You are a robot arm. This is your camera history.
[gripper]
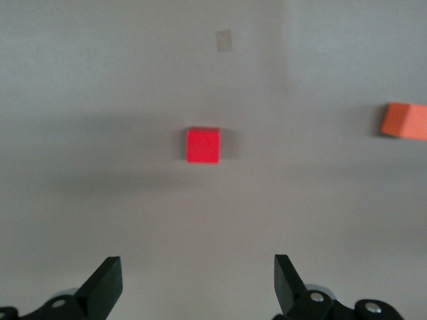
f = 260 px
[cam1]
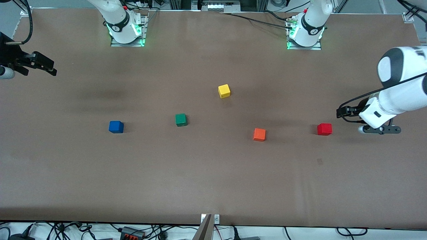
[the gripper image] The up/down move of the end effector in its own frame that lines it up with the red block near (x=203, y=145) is 2.7 in up.
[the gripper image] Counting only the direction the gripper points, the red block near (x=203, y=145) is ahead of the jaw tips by 9.0 in.
